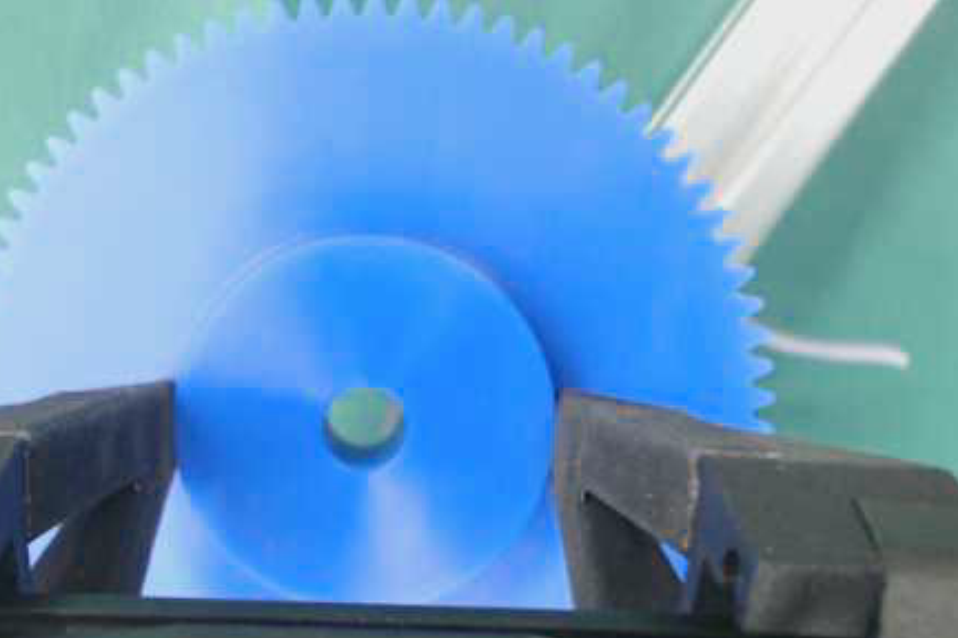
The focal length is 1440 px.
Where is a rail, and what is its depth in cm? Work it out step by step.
Pixel: (801, 63)
Edge pixels: (733, 19), (856, 110)
Apparent span = sqrt((856 - 733)^2 + (110 - 19)^2) = 153 px
True span ≈ 3.3 cm
Distance from the camera = focal length * true span / apparent span = 1440 * 3.3 / 153 = 31.1 cm
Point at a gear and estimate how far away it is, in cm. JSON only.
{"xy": [369, 253], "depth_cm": 17.4}
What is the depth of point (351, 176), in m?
0.17
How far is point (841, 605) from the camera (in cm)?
11.9
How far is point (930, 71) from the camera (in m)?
0.31
